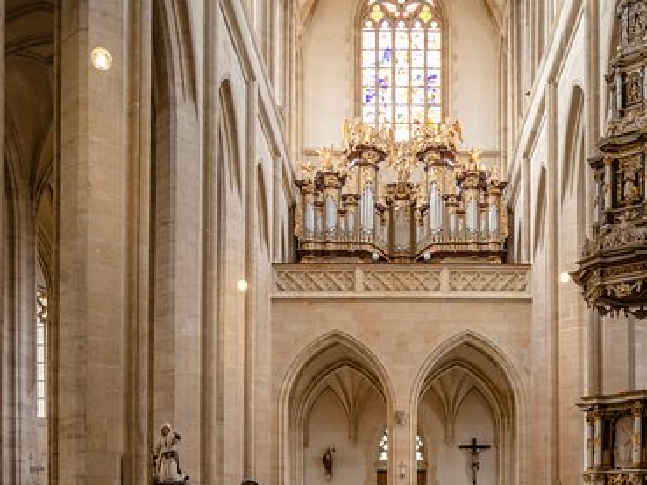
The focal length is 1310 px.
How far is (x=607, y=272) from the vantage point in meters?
15.2

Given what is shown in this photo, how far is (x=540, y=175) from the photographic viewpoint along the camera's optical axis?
30573mm

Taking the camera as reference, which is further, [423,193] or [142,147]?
[423,193]

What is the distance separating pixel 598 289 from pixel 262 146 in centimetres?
1589

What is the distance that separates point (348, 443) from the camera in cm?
4105

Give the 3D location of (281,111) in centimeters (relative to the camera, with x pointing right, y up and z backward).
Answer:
(-113, 355, -3552)

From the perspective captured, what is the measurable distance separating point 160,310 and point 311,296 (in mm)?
12280

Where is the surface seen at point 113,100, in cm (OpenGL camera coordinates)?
(-249, 169, -1579)

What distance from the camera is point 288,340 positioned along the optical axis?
3222cm

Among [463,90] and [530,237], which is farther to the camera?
[463,90]

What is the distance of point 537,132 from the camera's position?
3065 cm

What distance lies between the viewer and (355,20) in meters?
42.0

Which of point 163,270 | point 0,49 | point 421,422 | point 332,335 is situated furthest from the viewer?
point 421,422

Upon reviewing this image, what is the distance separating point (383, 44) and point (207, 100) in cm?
2059

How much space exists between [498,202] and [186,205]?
669 inches

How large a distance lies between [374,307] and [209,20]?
12.0 meters

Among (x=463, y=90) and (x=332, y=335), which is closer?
(x=332, y=335)

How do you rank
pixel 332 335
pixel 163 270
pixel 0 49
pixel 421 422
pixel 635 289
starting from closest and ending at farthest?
pixel 0 49 → pixel 635 289 → pixel 163 270 → pixel 332 335 → pixel 421 422

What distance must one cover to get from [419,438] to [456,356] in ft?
22.2

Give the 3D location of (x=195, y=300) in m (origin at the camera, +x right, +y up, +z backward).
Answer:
(-2.04, -0.93, -21.05)

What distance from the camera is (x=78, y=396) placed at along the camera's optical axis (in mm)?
15099

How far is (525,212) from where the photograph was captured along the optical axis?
33.5 m

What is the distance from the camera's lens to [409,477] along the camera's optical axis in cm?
3197
